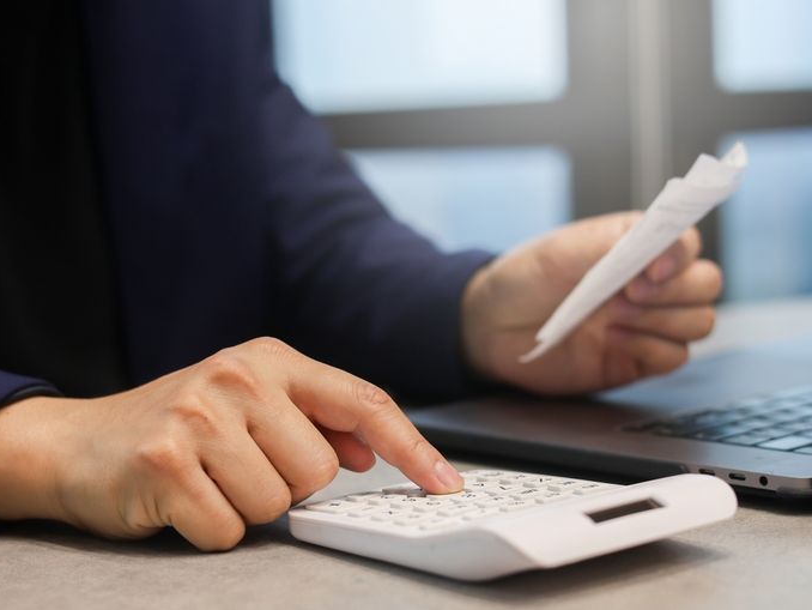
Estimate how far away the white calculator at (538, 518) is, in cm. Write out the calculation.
Edges: (286, 515), (735, 512)
Physical span ≈ 19.1 cm
Span in the image = √((735 − 286)² + (515 − 512)²) = 449 px
Focal length ≈ 1030 px
Depth = focal length × physical span ÷ span in the image = 1030 × 19.1 ÷ 449 = 43.8 cm
